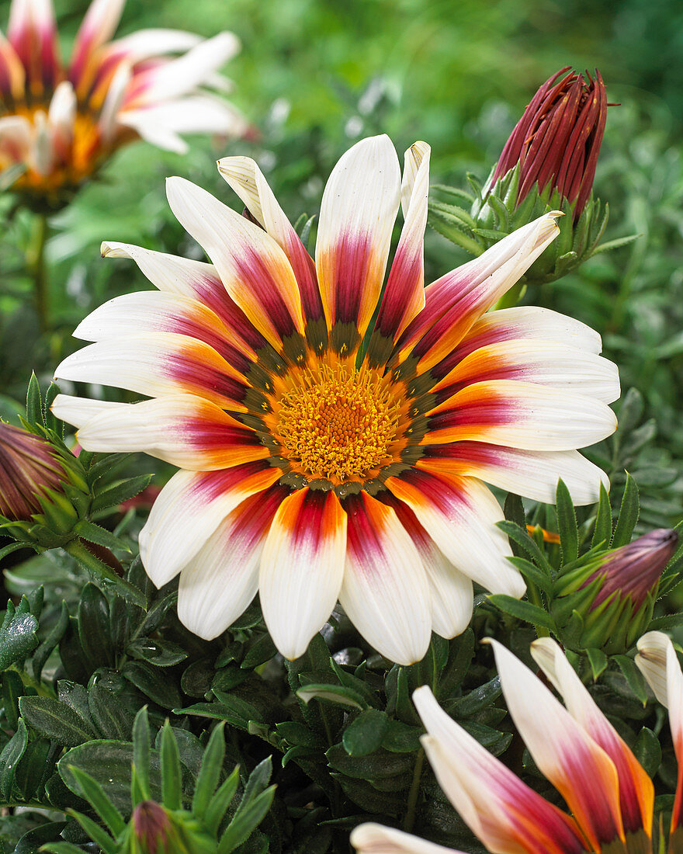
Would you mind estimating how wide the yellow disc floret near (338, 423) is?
1.9 cm
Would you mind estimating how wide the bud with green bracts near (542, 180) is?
2.3 cm
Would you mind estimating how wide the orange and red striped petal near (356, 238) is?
1.0 cm
